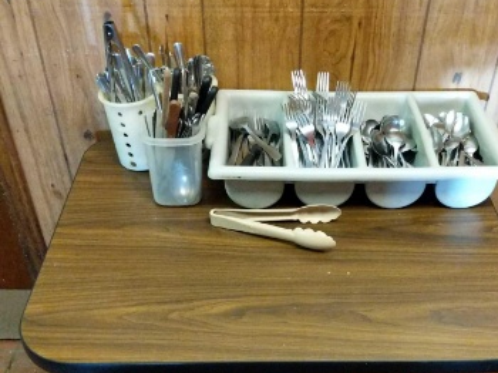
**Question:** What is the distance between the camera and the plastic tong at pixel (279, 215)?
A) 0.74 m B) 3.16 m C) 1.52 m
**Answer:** C) 1.52 m

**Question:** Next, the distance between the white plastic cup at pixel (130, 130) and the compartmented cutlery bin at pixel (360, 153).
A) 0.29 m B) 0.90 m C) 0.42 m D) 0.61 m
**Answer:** C) 0.42 m

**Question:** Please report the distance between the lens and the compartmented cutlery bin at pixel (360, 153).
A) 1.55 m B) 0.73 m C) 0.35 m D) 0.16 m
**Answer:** A) 1.55 m

